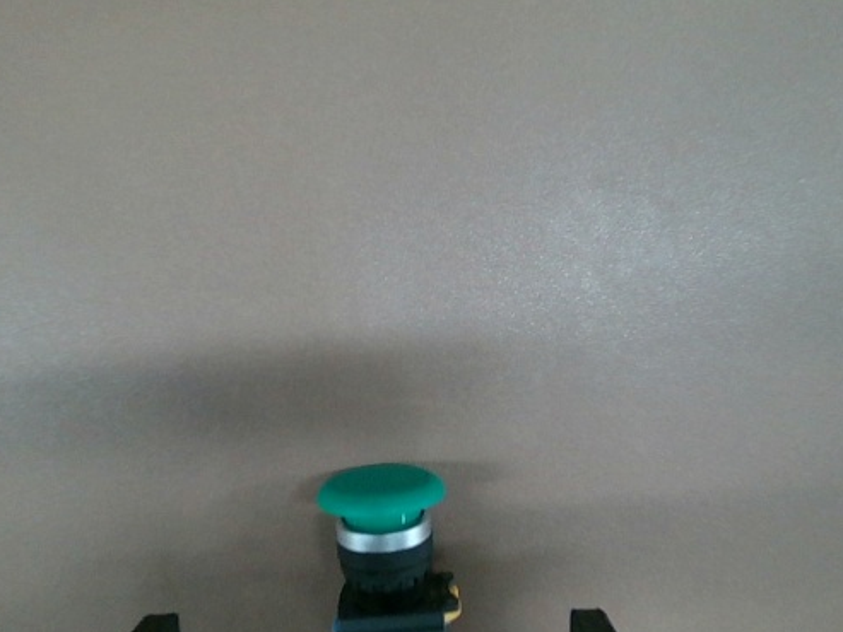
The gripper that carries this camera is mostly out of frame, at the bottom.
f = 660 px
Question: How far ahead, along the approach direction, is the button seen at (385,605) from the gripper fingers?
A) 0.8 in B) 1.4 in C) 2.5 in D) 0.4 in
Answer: B) 1.4 in

